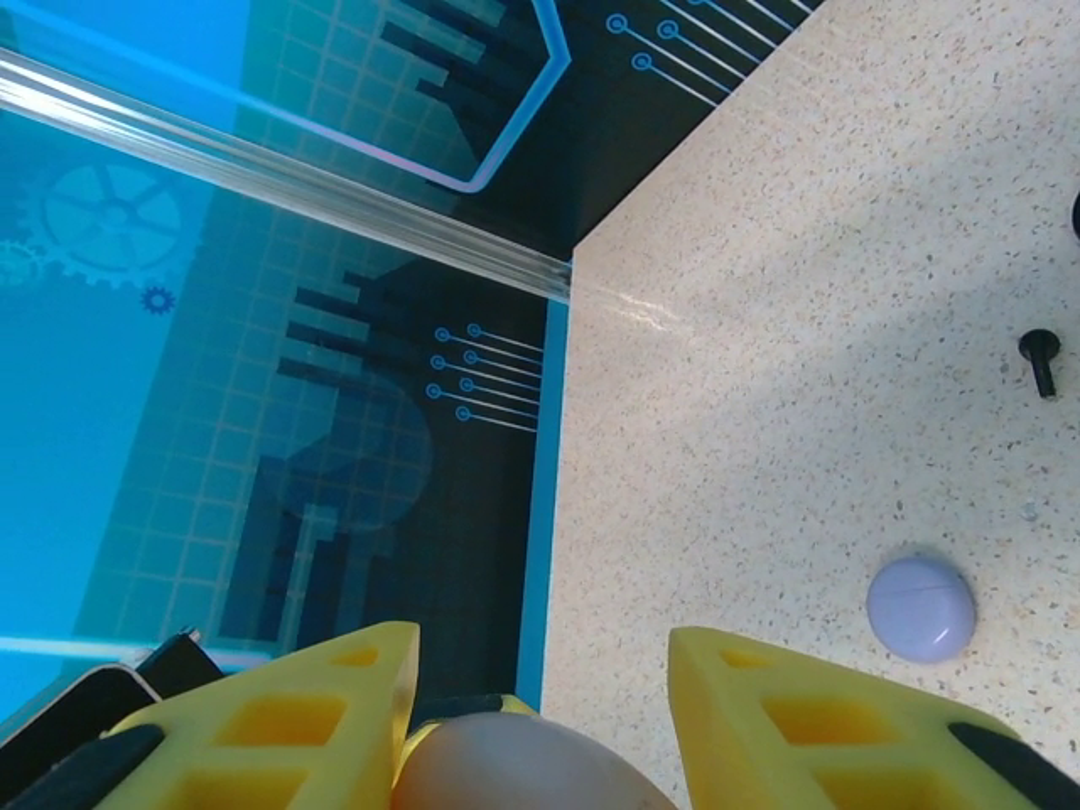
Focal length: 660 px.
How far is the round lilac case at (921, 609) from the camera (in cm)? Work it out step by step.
True size ≈ 5.2 cm
Opposite edges: (921, 550), (921, 662)
Apparent size = 662 - 550 = 112 px
Distance = focal length × true size / apparent size = 660 × 5.2 / 112 = 30.6 cm
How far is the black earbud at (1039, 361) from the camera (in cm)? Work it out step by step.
True size ≈ 3.1 cm
Opposite edges: (1039, 329), (1039, 395)
Apparent size = 395 - 329 = 66 px
Distance = focal length × true size / apparent size = 660 × 3.1 / 66 = 31.0 cm
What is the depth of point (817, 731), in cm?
7.2
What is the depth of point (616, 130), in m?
0.66
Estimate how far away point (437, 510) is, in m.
0.73
